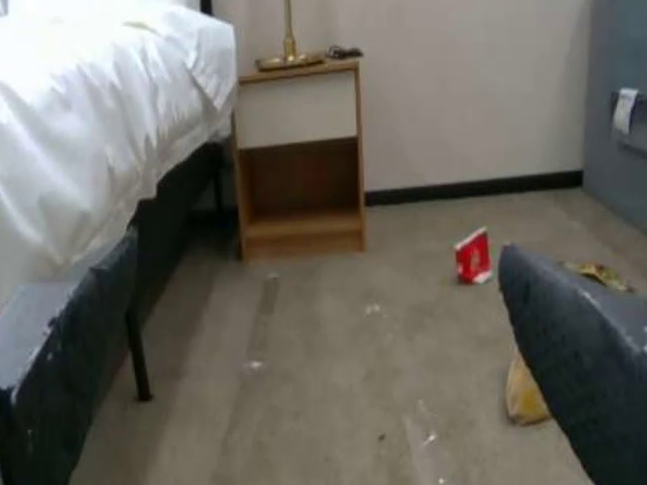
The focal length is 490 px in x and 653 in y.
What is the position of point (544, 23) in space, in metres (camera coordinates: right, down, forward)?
(0.769, -0.575, 1.798)

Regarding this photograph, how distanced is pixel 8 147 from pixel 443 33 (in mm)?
1617

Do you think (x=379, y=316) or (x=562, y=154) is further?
(x=562, y=154)

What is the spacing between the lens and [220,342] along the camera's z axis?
1.182 m

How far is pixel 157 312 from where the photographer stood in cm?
134.2

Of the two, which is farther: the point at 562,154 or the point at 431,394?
the point at 562,154

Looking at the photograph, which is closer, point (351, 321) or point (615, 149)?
point (351, 321)

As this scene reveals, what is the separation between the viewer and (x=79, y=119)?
0.595 metres

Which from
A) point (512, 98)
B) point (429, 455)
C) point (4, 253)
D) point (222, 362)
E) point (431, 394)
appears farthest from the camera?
point (512, 98)

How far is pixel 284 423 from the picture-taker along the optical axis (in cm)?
92.2

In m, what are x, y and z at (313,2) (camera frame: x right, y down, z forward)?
(-0.037, -0.653, 1.794)

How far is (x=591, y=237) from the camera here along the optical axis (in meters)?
1.523

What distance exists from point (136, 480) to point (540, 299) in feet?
2.813

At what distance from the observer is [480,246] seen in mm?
1360

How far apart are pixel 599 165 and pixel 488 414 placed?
1140 mm

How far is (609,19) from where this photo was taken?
1.674 m

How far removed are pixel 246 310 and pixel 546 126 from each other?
1250mm

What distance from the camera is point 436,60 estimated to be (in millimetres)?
1830

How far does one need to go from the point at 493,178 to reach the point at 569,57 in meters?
0.394

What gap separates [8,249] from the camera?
442mm

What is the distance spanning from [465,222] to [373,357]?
0.774 m

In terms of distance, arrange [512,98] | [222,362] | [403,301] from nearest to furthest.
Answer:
[222,362] < [403,301] < [512,98]

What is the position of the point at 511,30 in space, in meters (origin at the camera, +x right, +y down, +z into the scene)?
(0.662, -0.562, 1.805)
